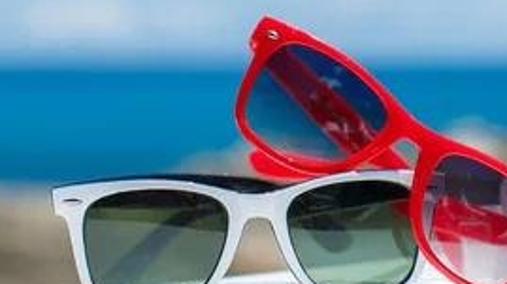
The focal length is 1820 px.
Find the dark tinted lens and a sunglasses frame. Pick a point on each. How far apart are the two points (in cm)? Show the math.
Dark tinted lens: at (313, 106), depth ≈ 71.7 cm
Sunglasses frame: at (238, 222), depth ≈ 69.1 cm
Difference across the image ≈ 5.0 cm
Depth difference = 71.7 - 69.1 = 2.6 cm
Distance = √(difference across the image² + depth difference²) = √(5.0² + 2.6²) = 5.6 cm
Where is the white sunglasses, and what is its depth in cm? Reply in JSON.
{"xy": [212, 219], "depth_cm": 69.0}
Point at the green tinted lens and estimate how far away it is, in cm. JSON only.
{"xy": [153, 245], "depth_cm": 68.1}
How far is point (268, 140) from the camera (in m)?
0.715
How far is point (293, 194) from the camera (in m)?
0.691
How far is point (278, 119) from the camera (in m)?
0.719
